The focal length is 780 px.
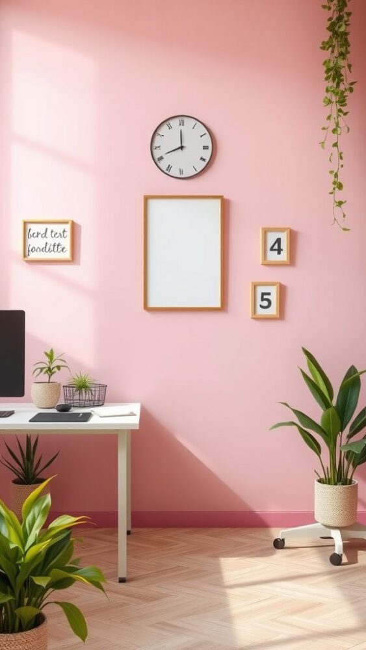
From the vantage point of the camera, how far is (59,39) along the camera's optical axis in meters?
4.16

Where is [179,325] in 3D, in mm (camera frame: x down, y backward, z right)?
(5, -4172, -17)

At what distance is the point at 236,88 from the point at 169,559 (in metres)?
2.45

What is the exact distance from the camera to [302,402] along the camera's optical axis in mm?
4199

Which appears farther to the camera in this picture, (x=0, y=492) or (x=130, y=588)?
(x=0, y=492)

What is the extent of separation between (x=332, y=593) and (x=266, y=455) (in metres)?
1.12

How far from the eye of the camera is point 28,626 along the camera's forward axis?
2.24 meters

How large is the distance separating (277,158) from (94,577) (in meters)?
2.62

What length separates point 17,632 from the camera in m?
2.21

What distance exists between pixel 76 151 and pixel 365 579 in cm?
256

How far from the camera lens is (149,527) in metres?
4.16

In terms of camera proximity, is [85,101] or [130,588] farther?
[85,101]

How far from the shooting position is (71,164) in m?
4.16

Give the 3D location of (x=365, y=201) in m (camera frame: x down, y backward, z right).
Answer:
(-0.66, -4.21, 0.99)

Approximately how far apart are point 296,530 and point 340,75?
227cm

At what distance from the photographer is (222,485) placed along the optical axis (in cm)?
418

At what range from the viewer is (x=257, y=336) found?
419 centimetres

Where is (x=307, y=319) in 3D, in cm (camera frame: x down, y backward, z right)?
(-3, -420, 67)

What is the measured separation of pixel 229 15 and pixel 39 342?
2031 millimetres

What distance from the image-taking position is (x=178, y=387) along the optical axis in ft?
13.7
